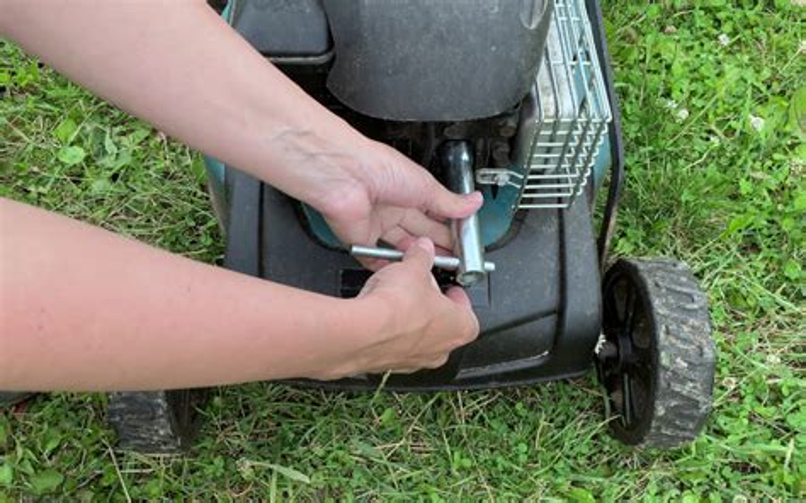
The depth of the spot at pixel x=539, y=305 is 134.5cm.
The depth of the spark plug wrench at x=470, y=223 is 126.7cm.
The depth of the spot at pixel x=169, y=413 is 136.0cm.
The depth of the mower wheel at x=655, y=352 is 134.4cm.
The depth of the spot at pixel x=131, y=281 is 101.1cm.
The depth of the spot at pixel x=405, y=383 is 139.0cm.
